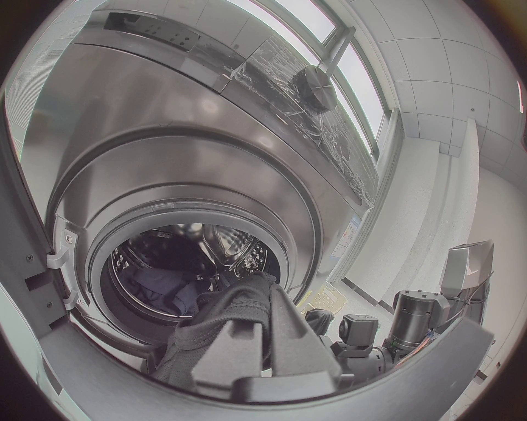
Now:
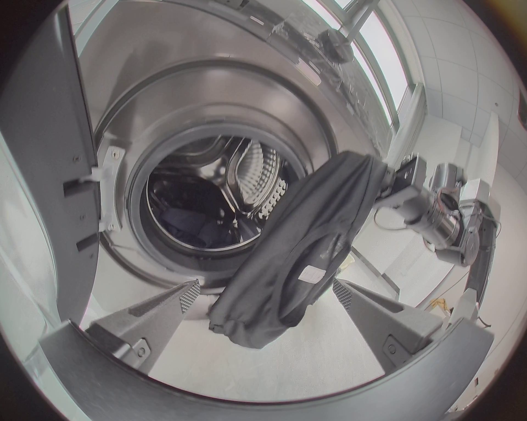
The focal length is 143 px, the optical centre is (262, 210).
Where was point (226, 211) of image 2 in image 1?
[206, 265]
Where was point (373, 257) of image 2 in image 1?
[368, 286]
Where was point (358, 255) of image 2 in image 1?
[351, 285]
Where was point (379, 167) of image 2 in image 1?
moved
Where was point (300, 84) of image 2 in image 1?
[269, 148]
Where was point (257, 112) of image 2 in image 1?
[216, 189]
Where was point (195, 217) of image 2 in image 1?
[171, 277]
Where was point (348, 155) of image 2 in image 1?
moved
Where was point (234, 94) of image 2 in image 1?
[185, 170]
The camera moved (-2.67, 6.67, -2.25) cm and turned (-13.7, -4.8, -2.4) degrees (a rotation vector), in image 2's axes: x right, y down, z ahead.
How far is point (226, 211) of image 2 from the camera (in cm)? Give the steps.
Match in image 1: (206, 265)
Lens distortion: too large to triangulate
Depth ≈ 56.4 cm
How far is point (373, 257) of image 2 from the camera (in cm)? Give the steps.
Match in image 1: (368, 286)
Lens distortion: too large to triangulate
Depth ≈ 176.8 cm
